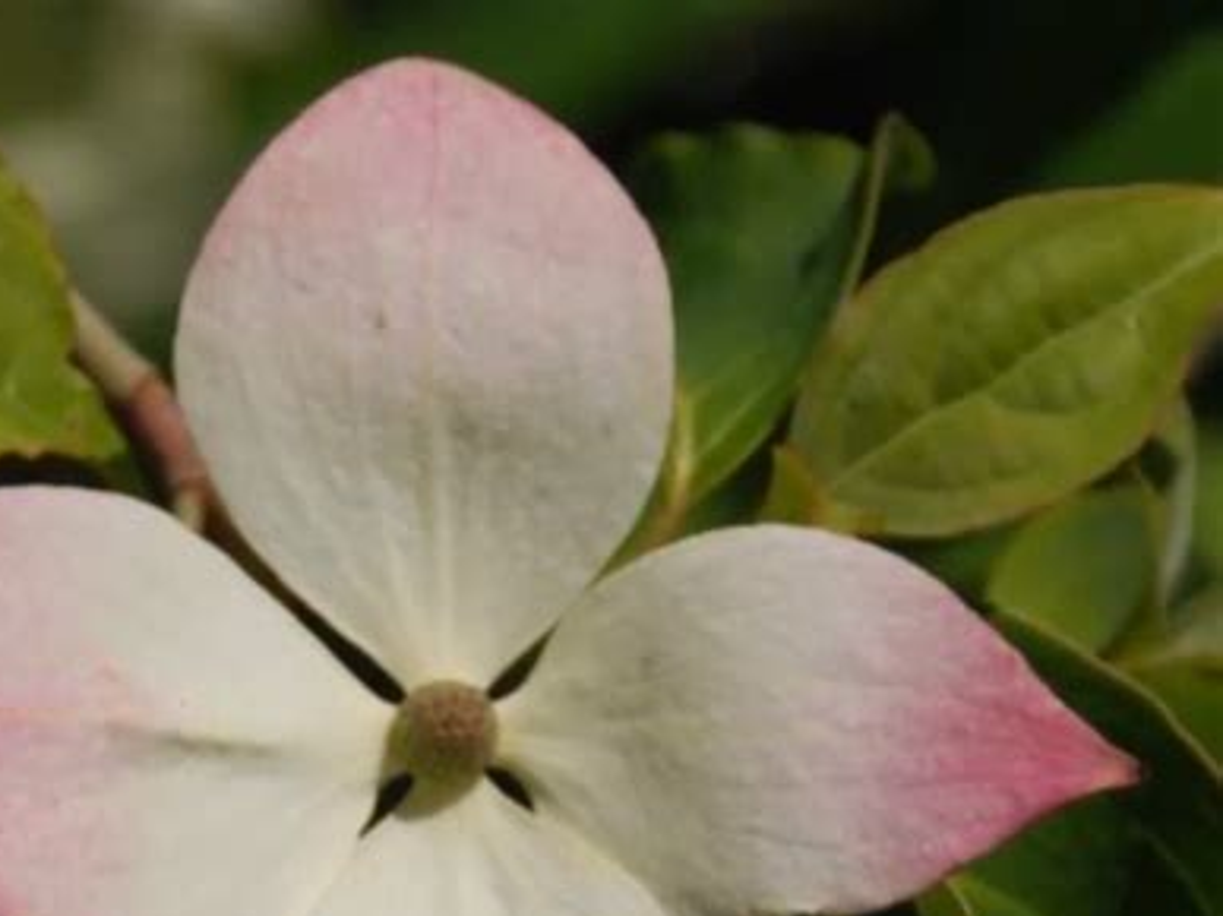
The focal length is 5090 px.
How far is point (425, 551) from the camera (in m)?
0.342
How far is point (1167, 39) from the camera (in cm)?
49.9
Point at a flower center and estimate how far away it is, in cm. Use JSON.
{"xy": [444, 737], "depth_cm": 34.5}
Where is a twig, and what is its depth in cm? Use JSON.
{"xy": [162, 437], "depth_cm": 36.2}
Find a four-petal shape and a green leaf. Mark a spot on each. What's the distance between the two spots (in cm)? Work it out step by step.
Four-petal shape: at (444, 557), depth ≈ 34.2 cm
Green leaf: at (756, 273), depth ≈ 39.0 cm
Gap across the image ≈ 3.3 cm
Depth gap = 39.0 − 34.2 = 4.8 cm
Straight-line distance = √(gap across the image² + depth gap²) = √(3.3² + 4.8²) = 5.8 cm
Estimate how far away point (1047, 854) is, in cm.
36.0
